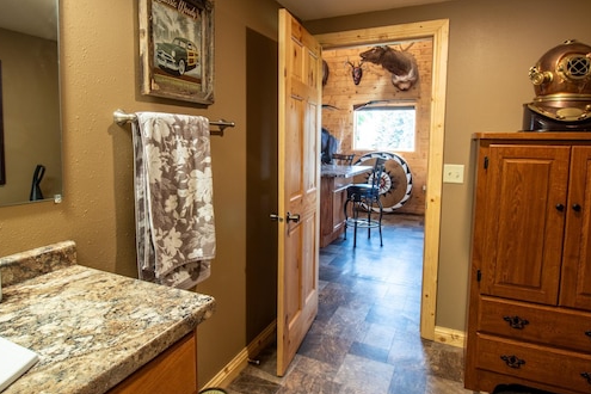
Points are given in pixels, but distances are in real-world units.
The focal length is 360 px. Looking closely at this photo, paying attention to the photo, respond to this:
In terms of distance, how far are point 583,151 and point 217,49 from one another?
71.9 inches

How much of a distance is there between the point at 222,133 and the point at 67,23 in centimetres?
86

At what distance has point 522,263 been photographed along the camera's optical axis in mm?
1890

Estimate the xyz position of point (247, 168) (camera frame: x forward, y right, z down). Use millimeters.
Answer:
(2080, -282, -169)

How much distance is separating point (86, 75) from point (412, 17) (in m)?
2.04

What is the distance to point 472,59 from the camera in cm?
222

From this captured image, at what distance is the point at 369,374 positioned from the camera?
2167 mm

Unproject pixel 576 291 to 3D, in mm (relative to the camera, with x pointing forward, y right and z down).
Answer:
(1815, 1379, 462)

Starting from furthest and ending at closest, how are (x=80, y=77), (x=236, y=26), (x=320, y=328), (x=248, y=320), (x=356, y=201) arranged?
1. (x=356, y=201)
2. (x=320, y=328)
3. (x=248, y=320)
4. (x=236, y=26)
5. (x=80, y=77)

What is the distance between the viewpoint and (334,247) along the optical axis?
4631 millimetres

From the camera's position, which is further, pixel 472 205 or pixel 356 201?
pixel 356 201

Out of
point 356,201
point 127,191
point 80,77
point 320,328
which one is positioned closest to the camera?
point 80,77

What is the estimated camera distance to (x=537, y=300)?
6.19 ft

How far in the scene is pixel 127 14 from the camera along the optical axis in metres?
1.25

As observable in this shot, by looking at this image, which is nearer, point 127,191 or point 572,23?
point 127,191

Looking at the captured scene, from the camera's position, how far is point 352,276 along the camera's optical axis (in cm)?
369

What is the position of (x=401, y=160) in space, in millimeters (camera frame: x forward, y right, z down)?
(6338, 1876, -660)

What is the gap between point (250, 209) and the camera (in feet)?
7.06

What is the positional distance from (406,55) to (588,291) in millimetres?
4742

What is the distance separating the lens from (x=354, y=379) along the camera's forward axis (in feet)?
6.96

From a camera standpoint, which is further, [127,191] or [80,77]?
[127,191]

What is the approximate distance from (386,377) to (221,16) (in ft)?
7.16

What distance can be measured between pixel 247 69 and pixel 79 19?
1.01 metres
